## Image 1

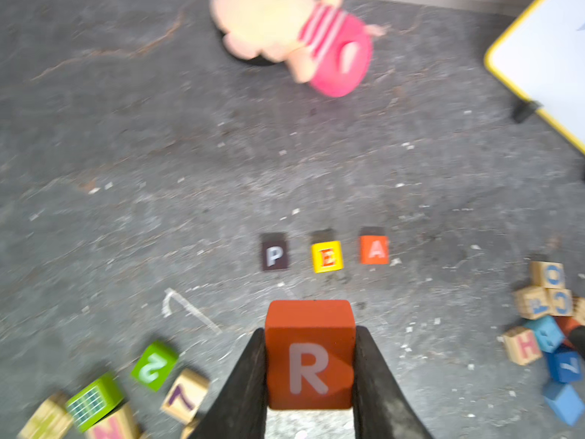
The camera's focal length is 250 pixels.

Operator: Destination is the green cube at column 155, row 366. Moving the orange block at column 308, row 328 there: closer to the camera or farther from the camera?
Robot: Farther
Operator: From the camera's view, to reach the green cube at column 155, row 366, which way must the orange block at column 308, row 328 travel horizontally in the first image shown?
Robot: Left
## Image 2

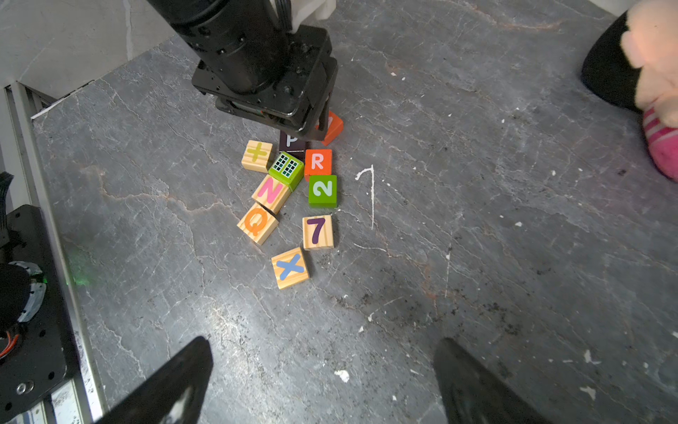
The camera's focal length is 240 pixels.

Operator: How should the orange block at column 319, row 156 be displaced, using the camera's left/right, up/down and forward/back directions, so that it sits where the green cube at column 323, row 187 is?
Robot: Right 5 millimetres; down 33 millimetres; back 12 millimetres
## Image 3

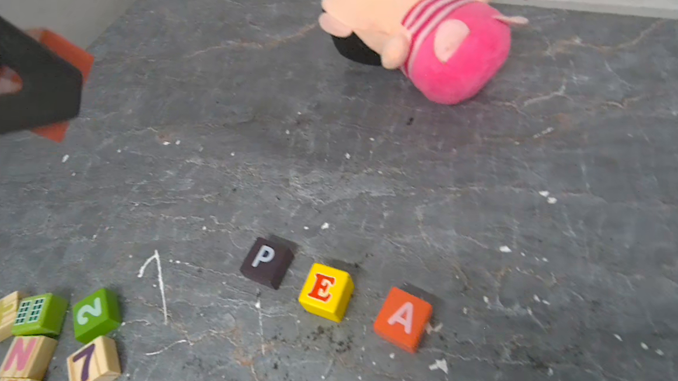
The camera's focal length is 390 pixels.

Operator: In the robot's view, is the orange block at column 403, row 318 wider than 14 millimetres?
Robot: Yep
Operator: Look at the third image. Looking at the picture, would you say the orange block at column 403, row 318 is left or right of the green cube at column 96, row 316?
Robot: Right
